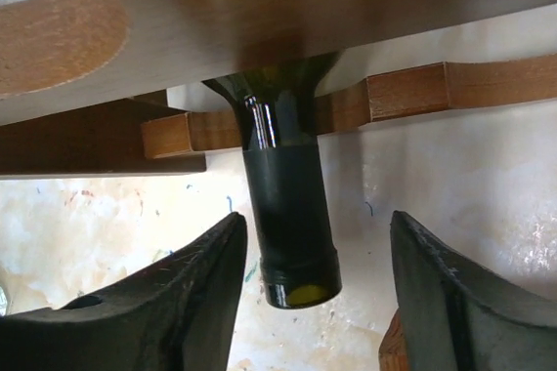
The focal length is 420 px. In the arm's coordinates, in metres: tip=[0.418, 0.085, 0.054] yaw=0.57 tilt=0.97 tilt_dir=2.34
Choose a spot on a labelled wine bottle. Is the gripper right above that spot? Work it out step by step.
Labelled wine bottle: pixel (268, 93)
Where the gripper would land: (319, 220)
Offset right in the picture ~ -0.013 m
Offset up in the picture ~ 0.043 m
Picture right, in the arm's axes = (cos(yaw), sin(yaw)) = (cos(0.57), sin(0.57)) = (0.842, 0.540)
Picture up, in the arm's axes = (-sin(yaw), cos(yaw)) = (-0.540, 0.842)
Move = offset right * picture right + offset up * picture up = -0.013 * (0.842, 0.540) + 0.043 * (-0.540, 0.842) = (-0.034, 0.029) m
Target = tip + move = (0.418, 0.085) + (-0.034, 0.029) = (0.384, 0.114) m
Length of the move = sqrt((-0.034)**2 + 0.029**2) = 0.045 m
Lined up (within 0.02 m)? 0.045 >= 0.02, so no
